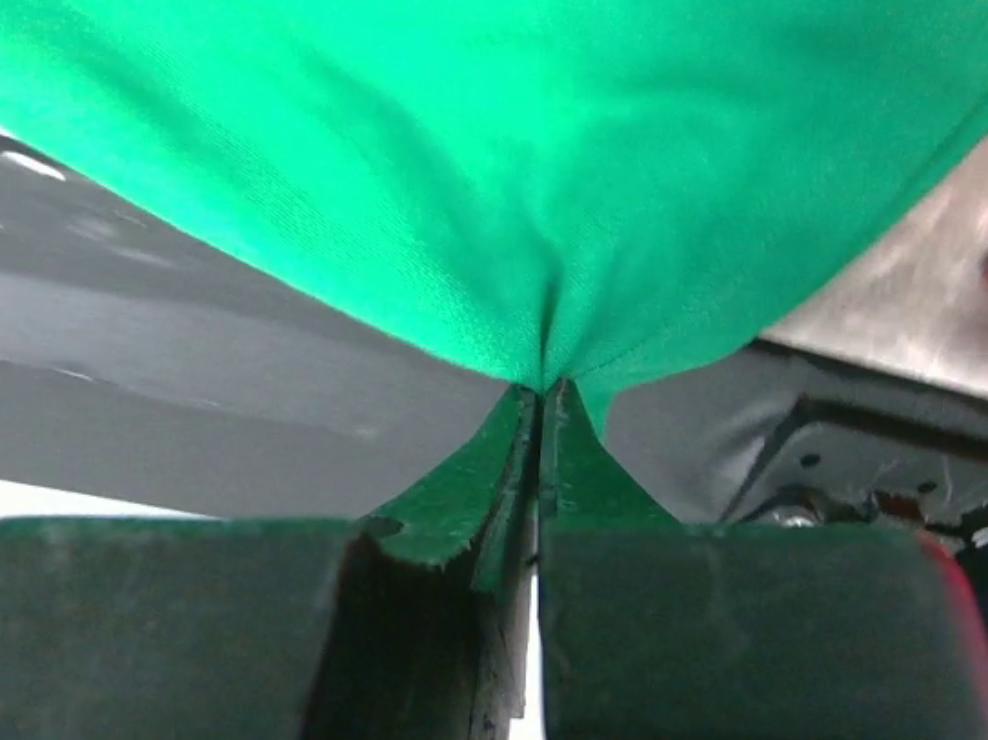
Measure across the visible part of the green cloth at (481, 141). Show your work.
Physical size ≈ 20.0 cm
Edges: (28, 141), (976, 141)
Apparent size = 976 - 28 = 948 px
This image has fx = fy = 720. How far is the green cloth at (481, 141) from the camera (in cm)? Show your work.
Distance = focal length × physical size / apparent size = 720 × 20.0 / 948 = 15.2 cm
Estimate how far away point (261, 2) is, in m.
0.13
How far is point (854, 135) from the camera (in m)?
0.15
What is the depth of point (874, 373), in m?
0.20
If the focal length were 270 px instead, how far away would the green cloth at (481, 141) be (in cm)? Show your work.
Distance = focal length × physical size / apparent size = 270 × 20.0 / 948 = 5.7 cm
